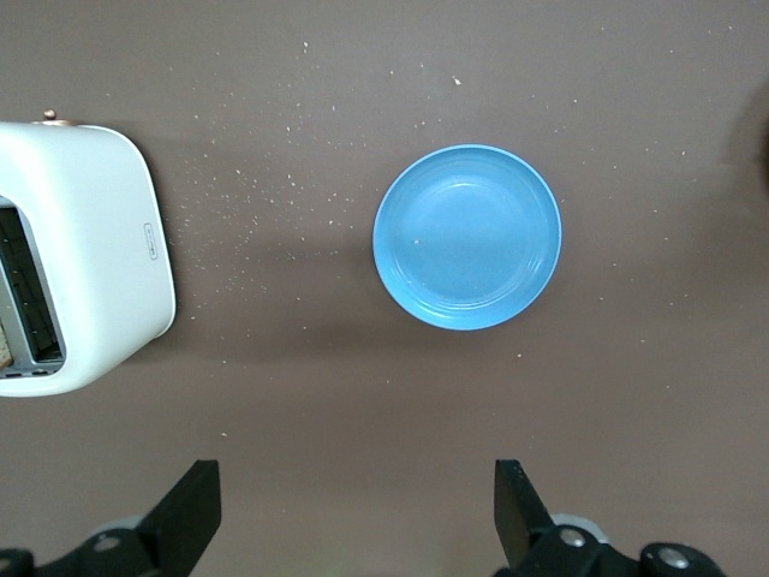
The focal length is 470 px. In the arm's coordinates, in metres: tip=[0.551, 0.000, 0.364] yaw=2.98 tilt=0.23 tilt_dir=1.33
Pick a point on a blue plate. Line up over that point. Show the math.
Blue plate: pixel (469, 221)
Spot straight below the gripper: (383, 248)
Offset right in the picture ≈ 0.091 m
Offset up in the picture ≈ 0.025 m
Picture right, in the arm's axes = (cos(yaw), sin(yaw)) = (cos(2.98), sin(2.98)) = (-0.987, 0.161)
Picture up, in the arm's axes = (-sin(yaw), cos(yaw)) = (-0.161, -0.987)
Move = offset right · picture right + offset up · picture up = 0.091 · (-0.987, 0.161) + 0.025 · (-0.161, -0.987) = (-0.094, -0.010) m
New position = tip + move = (0.551, 0.000) + (-0.094, -0.010) = (0.457, -0.010) m
Length of the move = √((-0.094)² + (-0.010)²) = 0.095 m
Already lined up (within 0.02 m)? 0.095 ≥ 0.02, so no
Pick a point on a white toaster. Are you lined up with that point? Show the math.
White toaster: pixel (87, 283)
Spot straight below the gripper: (383, 248)
Offset right in the picture ≈ -0.239 m
Offset up in the picture ≈ 0.007 m, ignoring height (the point only appears below the landing spot because of the viewpoint)
Picture right, in the arm's axes = (cos(yaw), sin(yaw)) = (cos(2.98), sin(2.98)) = (-0.987, 0.161)
Picture up, in the arm's axes = (-sin(yaw), cos(yaw)) = (-0.161, -0.987)
Move = offset right · picture right + offset up · picture up = -0.239 · (-0.987, 0.161) + 0.007 · (-0.161, -0.987) = (0.235, -0.045) m
New position = tip + move = (0.551, 0.000) + (0.235, -0.045) = (0.786, -0.045) m
Length of the move = √(0.235² + (-0.045)²) = 0.239 m
Lined up (within 0.02 m)? 0.239 ≥ 0.02, so no
